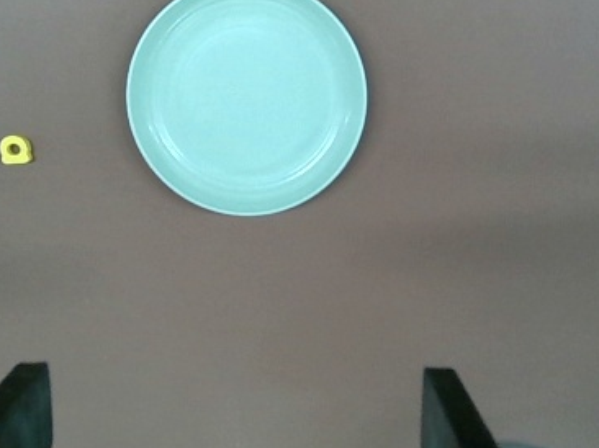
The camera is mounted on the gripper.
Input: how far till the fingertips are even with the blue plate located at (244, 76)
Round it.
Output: About 39 cm along the axis.
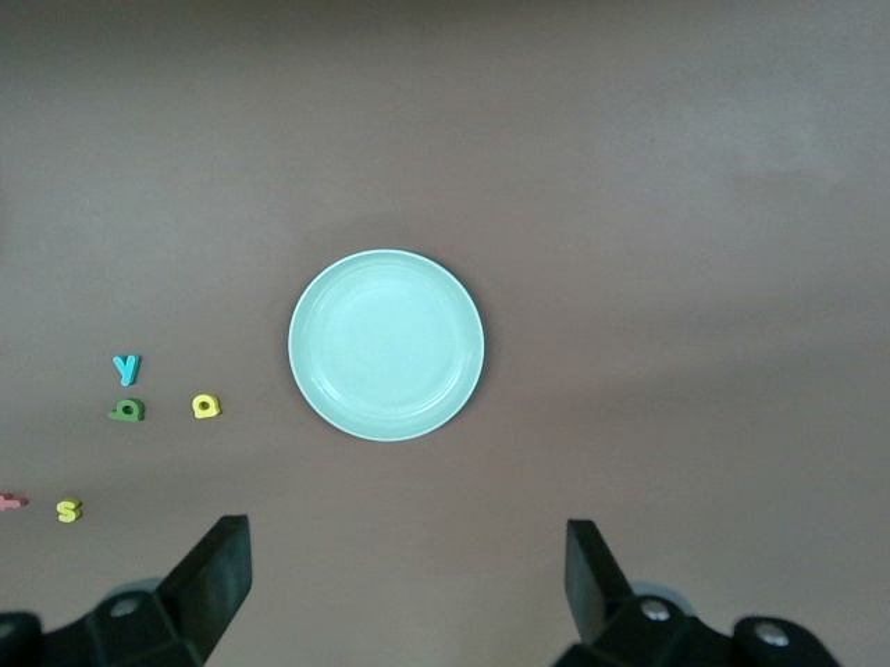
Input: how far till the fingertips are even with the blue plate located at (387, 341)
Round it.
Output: About 41 cm along the axis.
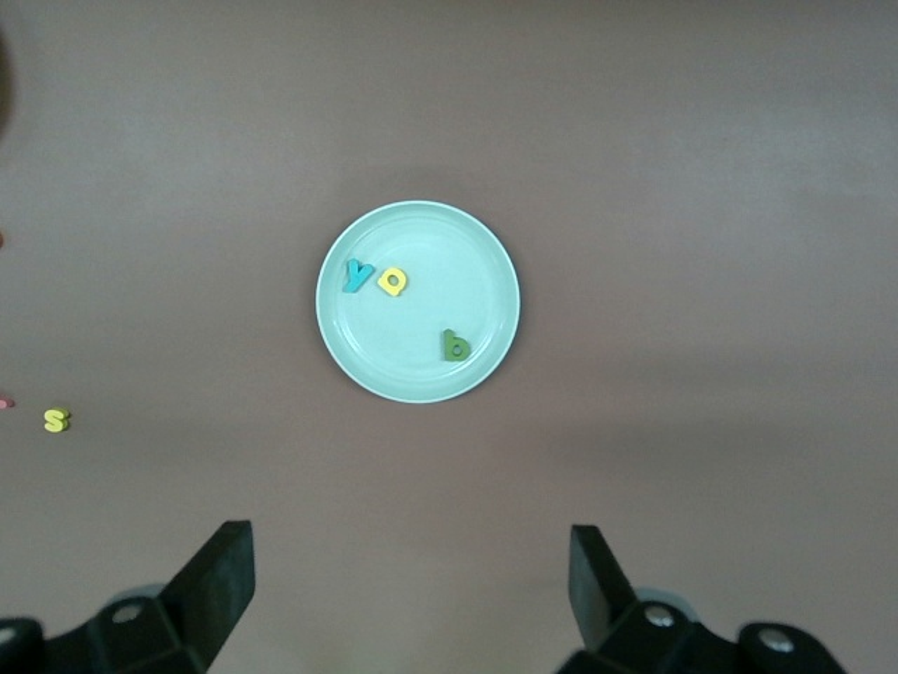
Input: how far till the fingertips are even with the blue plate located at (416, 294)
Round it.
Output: About 39 cm along the axis.
